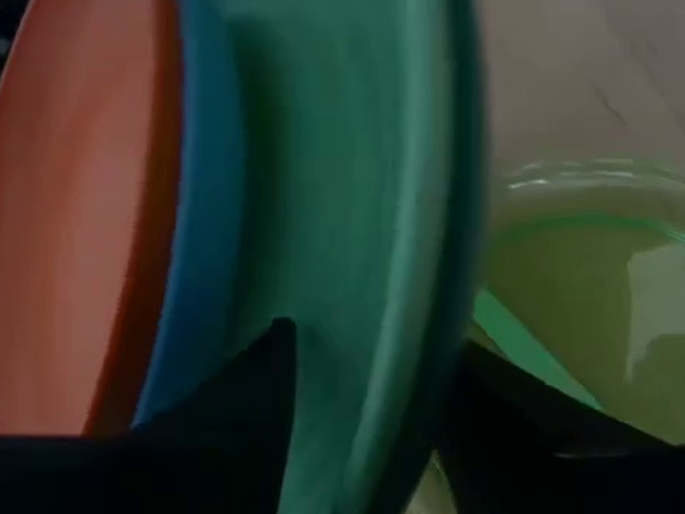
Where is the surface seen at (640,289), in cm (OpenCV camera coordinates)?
(9.6, 1.1, 15.9)

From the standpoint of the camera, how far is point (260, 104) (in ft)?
0.40

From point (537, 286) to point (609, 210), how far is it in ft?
0.12

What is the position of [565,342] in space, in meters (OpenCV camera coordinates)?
(0.076, 0.029, 0.168)

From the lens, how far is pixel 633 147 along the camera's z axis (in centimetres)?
17.1

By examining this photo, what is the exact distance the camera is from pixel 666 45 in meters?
0.17

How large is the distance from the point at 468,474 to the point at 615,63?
6.53 inches

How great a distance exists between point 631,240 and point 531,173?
0.142 ft

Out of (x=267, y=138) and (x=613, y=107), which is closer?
(x=267, y=138)

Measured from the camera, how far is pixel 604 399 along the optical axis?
158 mm

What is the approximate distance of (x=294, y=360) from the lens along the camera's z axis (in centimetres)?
9.2

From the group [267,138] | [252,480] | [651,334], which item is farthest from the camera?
[651,334]

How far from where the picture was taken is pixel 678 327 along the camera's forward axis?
0.15m

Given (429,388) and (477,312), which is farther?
(477,312)

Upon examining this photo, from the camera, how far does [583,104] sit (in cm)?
18.4

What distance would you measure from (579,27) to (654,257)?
3.74 inches

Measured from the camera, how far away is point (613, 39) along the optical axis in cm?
18.3

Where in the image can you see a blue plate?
(192, 245)
